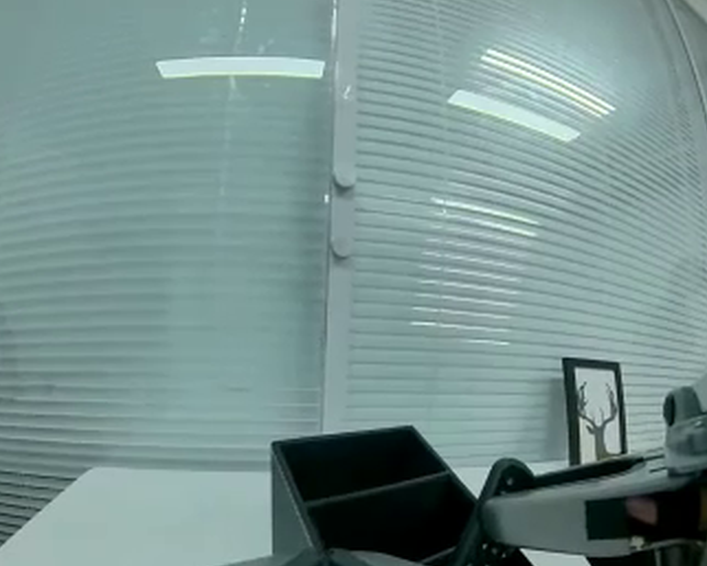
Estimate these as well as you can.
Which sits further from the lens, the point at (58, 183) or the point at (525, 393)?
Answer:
The point at (525, 393)
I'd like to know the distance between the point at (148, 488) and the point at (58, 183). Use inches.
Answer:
Around 18.9 in
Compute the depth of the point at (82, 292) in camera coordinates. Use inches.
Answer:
Around 15.9 in
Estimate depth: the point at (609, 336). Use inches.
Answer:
Around 23.5 in
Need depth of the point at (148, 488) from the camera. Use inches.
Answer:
Around 13.1 in
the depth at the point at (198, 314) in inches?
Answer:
Around 17.2 in
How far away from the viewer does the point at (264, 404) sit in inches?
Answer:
Around 17.4 in
